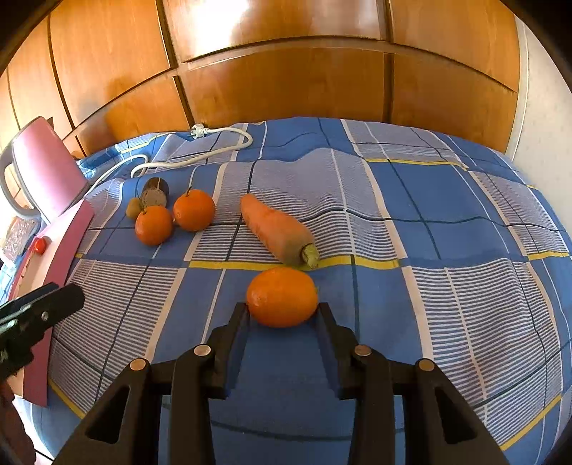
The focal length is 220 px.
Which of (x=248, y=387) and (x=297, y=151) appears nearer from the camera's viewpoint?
(x=248, y=387)

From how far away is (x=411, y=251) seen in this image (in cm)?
14.5

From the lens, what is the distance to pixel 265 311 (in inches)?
4.18

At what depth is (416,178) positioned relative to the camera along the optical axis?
0.20 metres

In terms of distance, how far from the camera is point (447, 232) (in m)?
0.15

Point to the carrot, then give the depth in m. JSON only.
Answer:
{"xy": [277, 232], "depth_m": 0.145}

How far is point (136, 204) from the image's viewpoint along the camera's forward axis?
0.698ft

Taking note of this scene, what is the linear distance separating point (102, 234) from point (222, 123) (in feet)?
0.98

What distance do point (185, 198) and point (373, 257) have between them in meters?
0.16

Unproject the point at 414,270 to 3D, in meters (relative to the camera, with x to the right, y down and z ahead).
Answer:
(0.094, 0.015, 0.135)

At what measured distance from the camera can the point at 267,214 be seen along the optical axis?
0.16 meters

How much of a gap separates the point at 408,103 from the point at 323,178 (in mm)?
305

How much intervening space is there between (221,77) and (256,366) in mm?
433

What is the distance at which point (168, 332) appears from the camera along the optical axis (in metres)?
0.13

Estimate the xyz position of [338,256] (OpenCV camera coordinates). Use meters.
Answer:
(0.040, 0.005, 0.148)

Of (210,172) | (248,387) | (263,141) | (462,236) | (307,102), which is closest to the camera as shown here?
(248,387)

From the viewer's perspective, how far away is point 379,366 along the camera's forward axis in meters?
0.07
